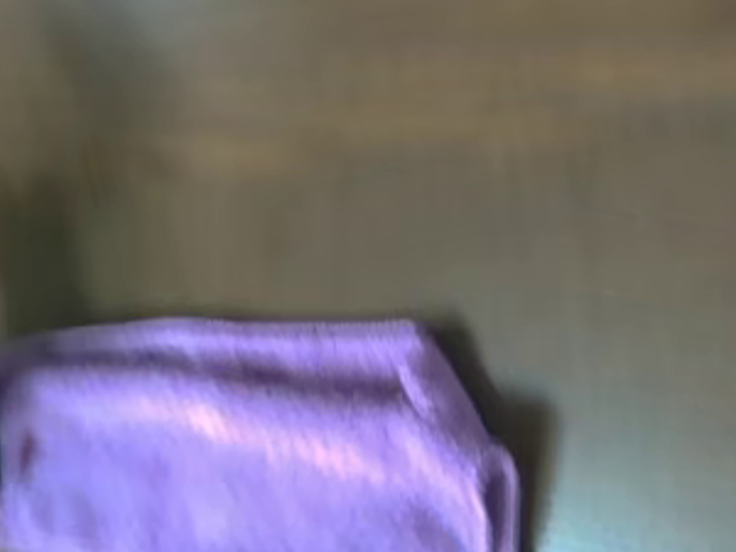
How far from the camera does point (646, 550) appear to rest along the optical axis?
21.6cm

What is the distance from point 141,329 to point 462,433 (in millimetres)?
158

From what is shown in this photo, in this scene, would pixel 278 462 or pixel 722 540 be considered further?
pixel 278 462

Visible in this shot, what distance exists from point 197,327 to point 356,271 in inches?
3.01

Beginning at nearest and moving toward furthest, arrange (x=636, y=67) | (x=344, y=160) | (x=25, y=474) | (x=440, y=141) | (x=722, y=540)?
(x=722, y=540)
(x=636, y=67)
(x=440, y=141)
(x=344, y=160)
(x=25, y=474)

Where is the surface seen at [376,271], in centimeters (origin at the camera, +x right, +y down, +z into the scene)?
(0.3, -0.1, 27.7)

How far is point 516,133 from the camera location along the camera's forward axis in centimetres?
25.2

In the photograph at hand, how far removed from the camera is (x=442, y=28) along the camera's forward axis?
10.65 inches

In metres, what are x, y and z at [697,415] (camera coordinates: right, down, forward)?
(0.090, 0.038, 0.212)

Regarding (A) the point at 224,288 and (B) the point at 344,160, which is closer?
(B) the point at 344,160

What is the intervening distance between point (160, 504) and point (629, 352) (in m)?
0.20

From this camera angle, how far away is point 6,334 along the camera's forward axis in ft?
1.31

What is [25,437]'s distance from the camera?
36.5 centimetres

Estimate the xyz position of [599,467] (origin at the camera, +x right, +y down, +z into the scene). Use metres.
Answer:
(0.068, 0.056, 0.226)

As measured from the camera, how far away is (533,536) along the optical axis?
0.772ft

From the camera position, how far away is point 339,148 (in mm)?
291

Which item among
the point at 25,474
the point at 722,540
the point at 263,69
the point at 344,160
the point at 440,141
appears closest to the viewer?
the point at 722,540

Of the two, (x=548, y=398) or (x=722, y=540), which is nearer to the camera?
(x=722, y=540)

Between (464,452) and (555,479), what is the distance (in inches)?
1.12

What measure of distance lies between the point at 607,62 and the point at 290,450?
0.17 metres

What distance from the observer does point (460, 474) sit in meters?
0.24

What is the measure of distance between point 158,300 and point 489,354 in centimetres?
15.5

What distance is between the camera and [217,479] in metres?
0.30
